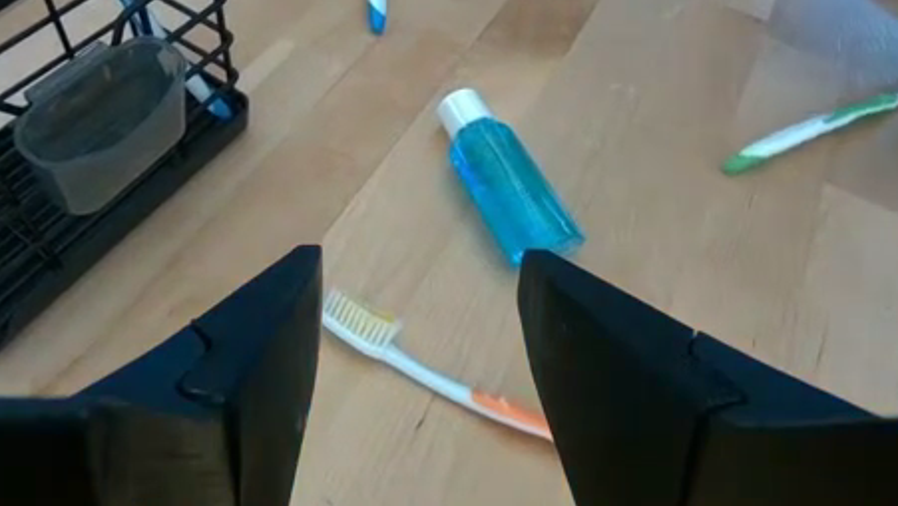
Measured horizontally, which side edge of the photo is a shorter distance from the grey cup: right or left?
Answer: Left
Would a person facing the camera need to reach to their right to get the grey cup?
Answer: Yes
